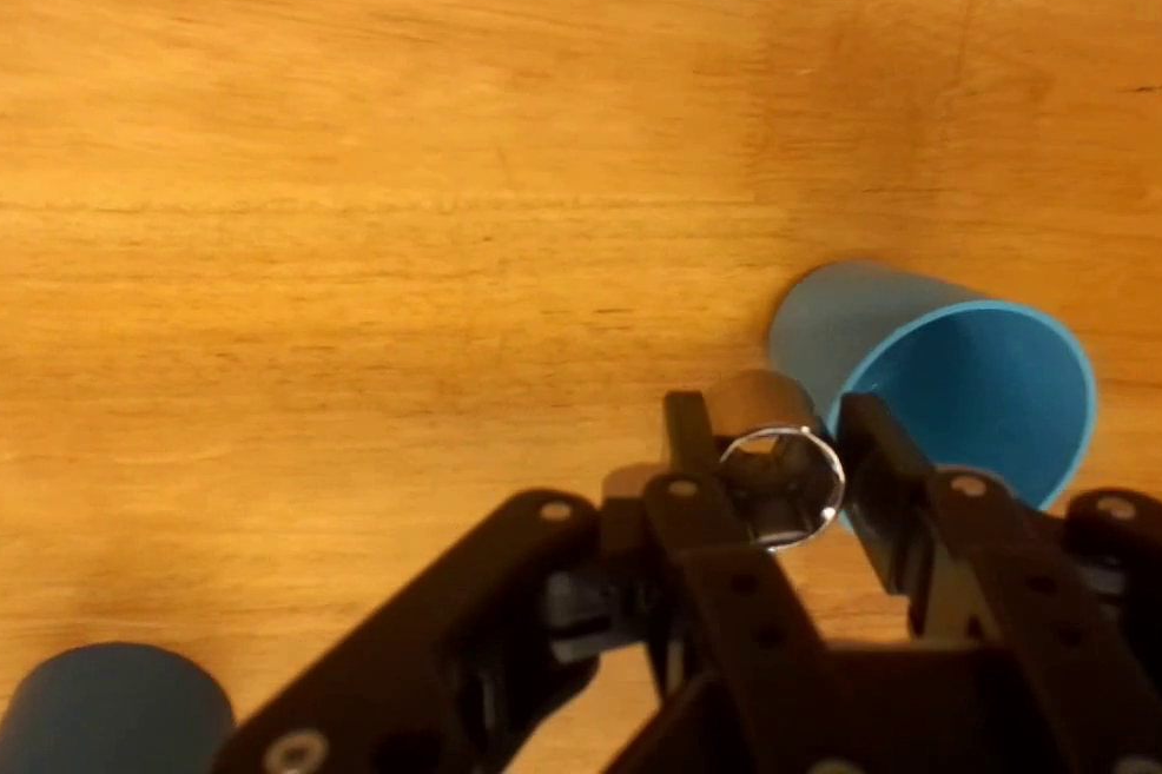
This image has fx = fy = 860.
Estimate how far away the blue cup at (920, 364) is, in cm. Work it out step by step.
Actual span ≈ 9.8 cm
Edges: (778, 310), (1091, 430)
Span in the image = √((1091 - 778)² + (430 - 310)²) = 335 px
Distance = focal length × actual span / span in the image = 860 × 9.8 / 335 = 25.2 cm
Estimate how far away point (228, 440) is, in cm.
28.6
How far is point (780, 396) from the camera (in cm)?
17.3
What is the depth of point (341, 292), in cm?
27.4
